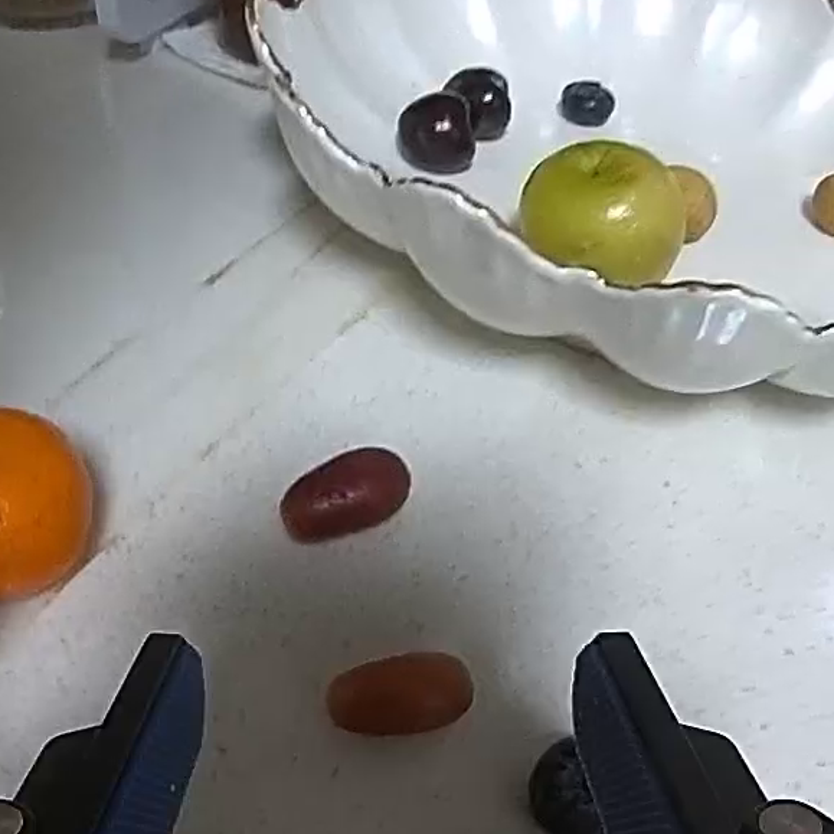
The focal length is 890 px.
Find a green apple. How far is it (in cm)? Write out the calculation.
Pixel: (602, 205)
Opposite edges: (527, 181), (683, 235)
Size in pixels = sqrt((683 - 527)^2 + (235 - 181)^2) = 165 px
True size ≈ 4.7 cm
Depth = focal length * true size / size in pixels = 890 * 4.7 / 165 = 25.4 cm
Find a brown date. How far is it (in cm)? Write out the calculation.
Pixel: (355, 491)
Opposite edges: (282, 514), (407, 473)
Size in pixels = sqrt((407 - 282)^2 + (514 - 473)^2) = 132 px
True size ≈ 3.1 cm
Depth = focal length * true size / size in pixels = 890 * 3.1 / 132 = 20.9 cm
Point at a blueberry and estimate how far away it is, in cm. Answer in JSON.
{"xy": [562, 804], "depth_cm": 15.9}
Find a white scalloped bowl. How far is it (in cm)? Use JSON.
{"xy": [738, 75], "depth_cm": 35.7}
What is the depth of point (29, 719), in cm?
17.7
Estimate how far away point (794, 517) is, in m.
0.221
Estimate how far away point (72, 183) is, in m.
0.318
